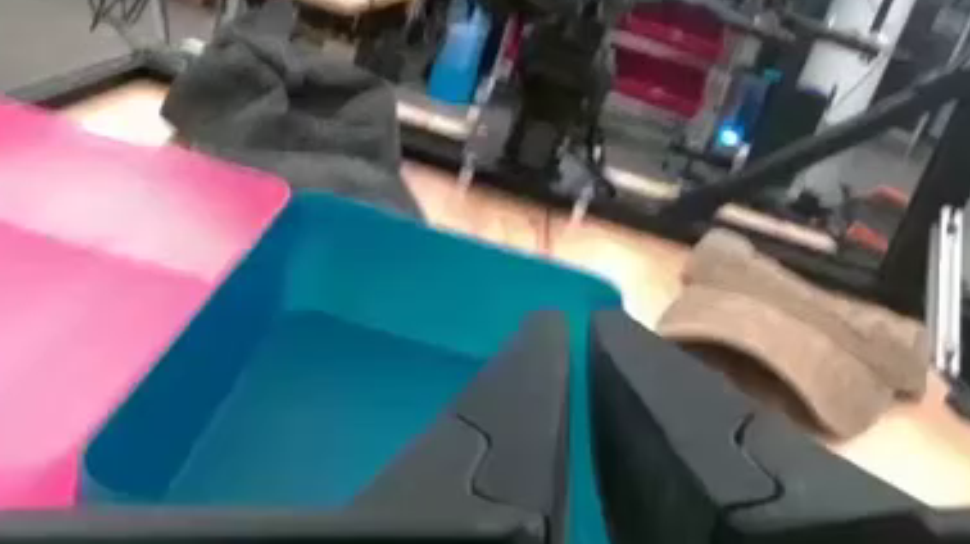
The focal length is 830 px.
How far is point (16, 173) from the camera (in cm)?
45.9
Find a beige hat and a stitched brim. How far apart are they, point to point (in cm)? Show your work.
Beige hat: pixel (837, 347), depth ~ 56.3 cm
Stitched brim: pixel (712, 314), depth ~ 55.1 cm
Difference across the image ~ 9.2 cm
Depth difference = 56.3 - 55.1 = 1.2 cm
Distance = sqrt(difference across the image**2 + depth difference**2) = sqrt(9.2**2 + 1.2**2) = 9.3 cm
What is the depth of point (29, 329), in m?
0.382
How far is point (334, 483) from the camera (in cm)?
34.8
